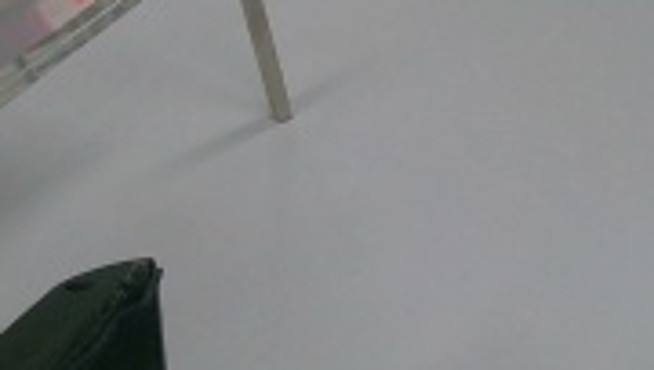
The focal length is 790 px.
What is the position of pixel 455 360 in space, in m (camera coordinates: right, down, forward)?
(0.030, 0.040, 0.176)

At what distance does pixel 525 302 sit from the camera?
18.8 centimetres

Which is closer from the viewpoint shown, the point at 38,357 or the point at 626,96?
the point at 38,357

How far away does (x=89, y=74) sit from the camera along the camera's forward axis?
0.843ft

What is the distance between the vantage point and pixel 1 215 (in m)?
0.211

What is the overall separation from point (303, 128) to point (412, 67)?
0.159 ft

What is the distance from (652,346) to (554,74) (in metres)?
0.111

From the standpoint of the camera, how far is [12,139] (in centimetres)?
23.4

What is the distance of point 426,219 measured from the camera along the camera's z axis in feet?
0.691

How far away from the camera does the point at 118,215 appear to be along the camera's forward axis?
8.30 inches

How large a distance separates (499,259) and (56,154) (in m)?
0.126

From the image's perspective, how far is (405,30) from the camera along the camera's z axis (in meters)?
0.279

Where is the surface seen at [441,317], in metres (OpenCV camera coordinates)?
(0.028, 0.032, 0.185)

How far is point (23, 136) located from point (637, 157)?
17.9 cm

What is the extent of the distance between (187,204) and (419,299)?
0.068m

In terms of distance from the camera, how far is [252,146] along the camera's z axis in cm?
23.2

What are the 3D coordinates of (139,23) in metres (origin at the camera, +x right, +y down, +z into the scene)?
(-0.063, -0.054, 0.280)

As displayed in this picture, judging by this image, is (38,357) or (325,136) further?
(325,136)

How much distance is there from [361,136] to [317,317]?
70mm

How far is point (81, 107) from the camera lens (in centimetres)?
24.5
